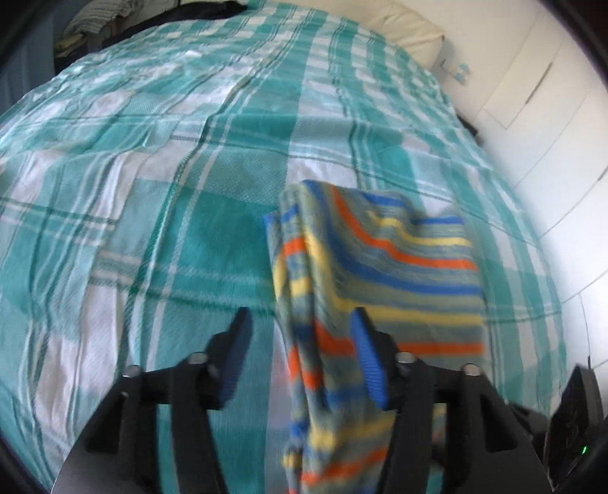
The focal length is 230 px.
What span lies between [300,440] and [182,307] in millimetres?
111

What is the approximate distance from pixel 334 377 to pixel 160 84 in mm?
463

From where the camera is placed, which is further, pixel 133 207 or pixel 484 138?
pixel 484 138

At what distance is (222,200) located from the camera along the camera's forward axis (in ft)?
0.59

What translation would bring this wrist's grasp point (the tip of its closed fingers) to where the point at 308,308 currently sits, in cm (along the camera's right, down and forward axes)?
(0.6, 0.0, 1.1)

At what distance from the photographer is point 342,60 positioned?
68.5 centimetres

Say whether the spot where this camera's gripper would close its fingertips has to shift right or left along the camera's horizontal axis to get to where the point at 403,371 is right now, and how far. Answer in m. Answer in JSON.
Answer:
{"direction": "right", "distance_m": 0.036}

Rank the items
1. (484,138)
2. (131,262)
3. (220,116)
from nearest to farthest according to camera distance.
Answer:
(131,262)
(220,116)
(484,138)

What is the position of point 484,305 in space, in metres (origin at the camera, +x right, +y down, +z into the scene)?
(0.219, 0.064, 0.210)

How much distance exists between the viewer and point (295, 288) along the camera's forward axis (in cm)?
14.9

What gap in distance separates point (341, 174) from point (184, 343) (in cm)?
21.8

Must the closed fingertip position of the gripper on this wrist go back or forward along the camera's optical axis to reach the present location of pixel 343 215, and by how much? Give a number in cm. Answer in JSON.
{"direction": "forward", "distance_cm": 5.3}

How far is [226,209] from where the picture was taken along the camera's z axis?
177 millimetres

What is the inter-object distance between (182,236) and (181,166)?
69 mm

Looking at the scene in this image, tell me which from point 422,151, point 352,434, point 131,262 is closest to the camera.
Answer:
point 352,434

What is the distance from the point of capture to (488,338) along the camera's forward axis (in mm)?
189

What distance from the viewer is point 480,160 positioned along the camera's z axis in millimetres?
518

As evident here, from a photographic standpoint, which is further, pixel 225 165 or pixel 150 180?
pixel 225 165

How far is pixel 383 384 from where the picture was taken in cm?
6.7

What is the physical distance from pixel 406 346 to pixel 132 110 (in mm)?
410

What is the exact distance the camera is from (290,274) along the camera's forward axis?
6.07 inches

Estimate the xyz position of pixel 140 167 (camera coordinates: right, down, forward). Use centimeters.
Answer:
(-13.9, -7.4, 16.0)

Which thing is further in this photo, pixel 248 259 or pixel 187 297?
pixel 248 259

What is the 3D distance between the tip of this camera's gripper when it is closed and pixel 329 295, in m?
0.03

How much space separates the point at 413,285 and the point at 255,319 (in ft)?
0.41

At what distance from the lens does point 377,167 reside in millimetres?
271

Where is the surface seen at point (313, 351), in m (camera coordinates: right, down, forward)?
(0.008, 0.058, 0.127)
